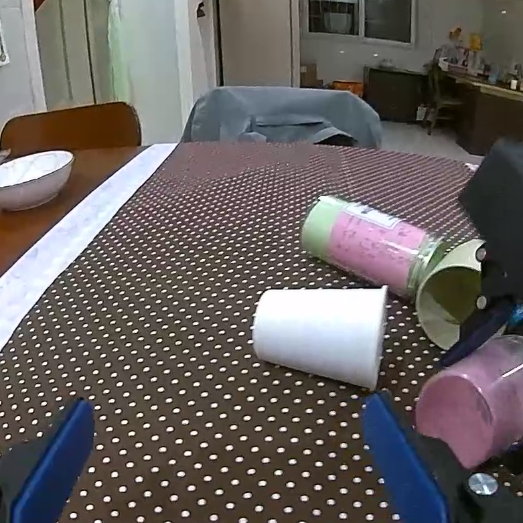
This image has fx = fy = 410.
The real-world width of the white paper cup seen at (317, 335) is close to 5.9 cm.
The depth of the polka-dot bench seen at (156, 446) is 24.9 cm.
Of the two, the white paper cup seen at (317, 335) and the pink-and-green tumbler, the one nearest the camera is the white paper cup.
Seen from the camera, the pink cup seen at (481, 406) lies at a depth of 17.8 cm.
